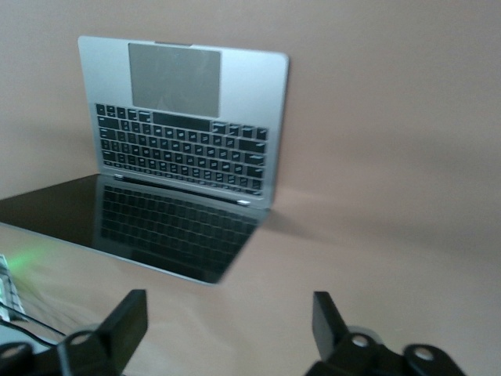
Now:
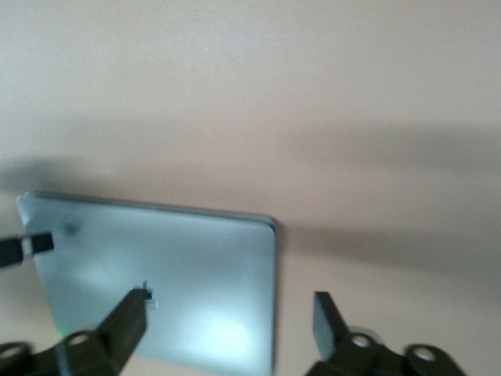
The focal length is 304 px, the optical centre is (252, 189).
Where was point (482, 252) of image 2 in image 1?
[445, 83]
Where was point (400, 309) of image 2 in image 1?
[377, 137]
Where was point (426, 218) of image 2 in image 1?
[405, 53]
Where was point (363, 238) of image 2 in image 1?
[355, 72]
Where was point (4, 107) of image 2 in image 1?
out of view
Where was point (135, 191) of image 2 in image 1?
[175, 33]
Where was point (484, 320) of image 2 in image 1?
[439, 144]
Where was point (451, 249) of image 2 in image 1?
[421, 81]
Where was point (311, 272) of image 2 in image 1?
[311, 104]
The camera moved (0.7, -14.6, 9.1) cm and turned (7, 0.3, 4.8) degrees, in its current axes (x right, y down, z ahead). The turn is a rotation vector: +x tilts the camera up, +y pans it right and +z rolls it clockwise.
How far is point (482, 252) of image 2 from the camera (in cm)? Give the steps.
In image 1: (445, 83)
Lens distortion: small
With the camera's turn undone = (445, 83) rotated by (-7, -0.3, -4.8) degrees = (428, 109)
Parallax in y = 109 - 252 = -143 px
Pixels from centre = 109 - 189 = -80 px
Depth = (focal length * move down - pixels from centre * move ahead) / parallax = (304 * (-14.6) - (-80) * 9.1) / (-143) = (-4438.4 - (-728)) / (-143) = -3710.4 / (-143) = 25.9 cm
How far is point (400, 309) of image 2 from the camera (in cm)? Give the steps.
In image 1: (377, 137)
Lens distortion: small
With the camera's turn undone = (377, 137) rotated by (-7, -0.3, -4.8) degrees = (370, 165)
Parallax in y = 165 - 309 = -144 px
Pixels from centre = 165 - 189 = -24 px
Depth = (focal length * move down - pixels from centre * move ahead) / parallax = (304 * (-14.6) - (-24) * 9.1) / (-144) = (-4438.4 - (-218.4)) / (-144) = -4220 / (-144) = 29.3 cm
